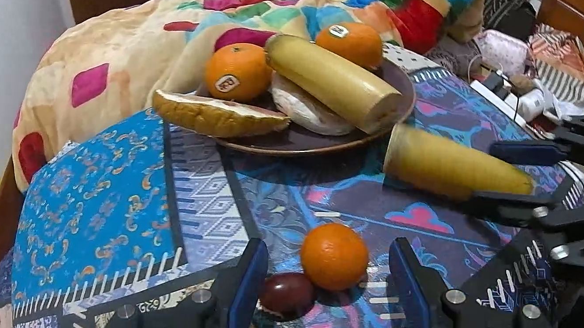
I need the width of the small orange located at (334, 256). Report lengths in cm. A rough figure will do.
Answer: 3 cm.
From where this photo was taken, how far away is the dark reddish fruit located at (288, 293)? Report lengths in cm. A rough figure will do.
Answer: 11 cm.
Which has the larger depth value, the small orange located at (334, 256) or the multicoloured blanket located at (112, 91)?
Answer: The multicoloured blanket.
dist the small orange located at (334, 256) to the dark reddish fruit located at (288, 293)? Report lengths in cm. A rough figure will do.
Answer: 3 cm.
